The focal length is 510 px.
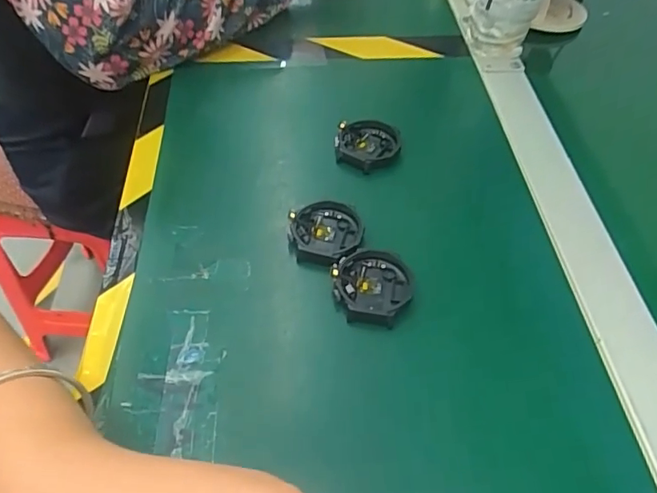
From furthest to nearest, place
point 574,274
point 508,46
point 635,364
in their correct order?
point 508,46 → point 574,274 → point 635,364

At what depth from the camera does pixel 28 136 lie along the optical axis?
0.620 meters

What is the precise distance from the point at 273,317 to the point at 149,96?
0.263 meters

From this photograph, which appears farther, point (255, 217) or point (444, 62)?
point (444, 62)

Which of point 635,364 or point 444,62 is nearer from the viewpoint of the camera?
point 635,364

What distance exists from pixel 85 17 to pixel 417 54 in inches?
11.58

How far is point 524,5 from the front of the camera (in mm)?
457

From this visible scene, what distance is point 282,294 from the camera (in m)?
0.321

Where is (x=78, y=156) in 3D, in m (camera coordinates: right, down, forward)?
(-0.302, -0.108, 0.611)

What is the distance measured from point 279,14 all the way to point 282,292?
34.7 centimetres

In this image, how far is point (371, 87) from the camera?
0.512m

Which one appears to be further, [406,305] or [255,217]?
[255,217]

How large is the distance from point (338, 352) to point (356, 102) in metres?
0.300

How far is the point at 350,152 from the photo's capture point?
402 mm

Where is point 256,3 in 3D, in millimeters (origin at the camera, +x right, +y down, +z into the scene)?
(-71, -234, 509)

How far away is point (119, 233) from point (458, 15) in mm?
403

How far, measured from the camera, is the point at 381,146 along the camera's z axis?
0.414m

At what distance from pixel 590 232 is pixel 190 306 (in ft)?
0.888

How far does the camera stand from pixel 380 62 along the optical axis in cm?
50.3

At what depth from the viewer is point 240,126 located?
1.580 ft

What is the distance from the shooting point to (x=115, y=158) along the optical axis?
1.979 feet

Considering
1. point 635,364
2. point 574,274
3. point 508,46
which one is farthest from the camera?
point 508,46

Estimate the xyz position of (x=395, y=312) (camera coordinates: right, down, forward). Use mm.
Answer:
(40, 40, 308)
